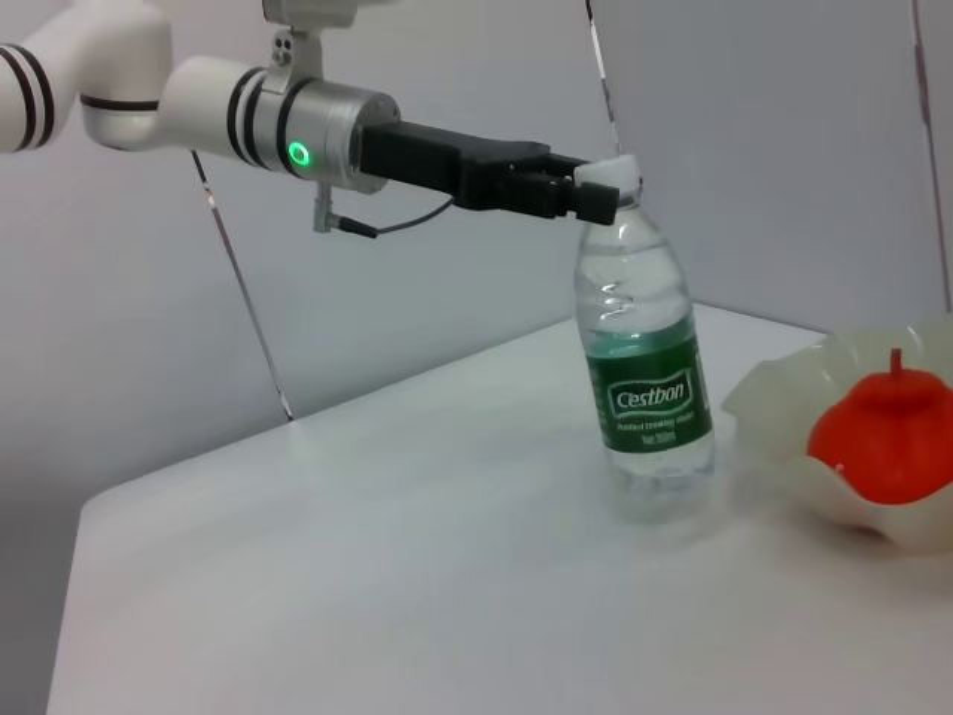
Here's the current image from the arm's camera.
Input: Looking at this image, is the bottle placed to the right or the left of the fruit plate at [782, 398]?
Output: left
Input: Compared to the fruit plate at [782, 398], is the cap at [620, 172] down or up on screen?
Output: up
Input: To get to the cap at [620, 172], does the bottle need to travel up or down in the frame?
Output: up
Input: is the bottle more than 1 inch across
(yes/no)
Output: yes
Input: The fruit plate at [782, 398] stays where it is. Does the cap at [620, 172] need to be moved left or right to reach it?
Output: right
